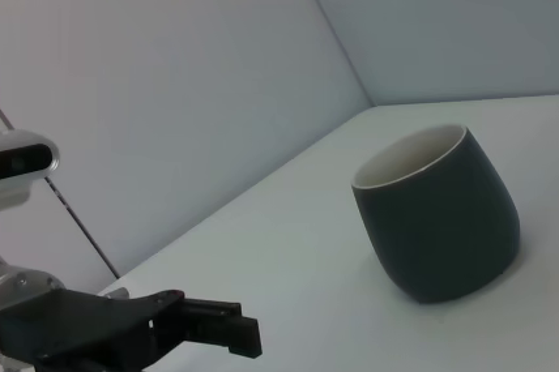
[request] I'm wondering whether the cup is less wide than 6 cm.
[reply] no
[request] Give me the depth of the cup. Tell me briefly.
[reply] 46.1 cm or so.
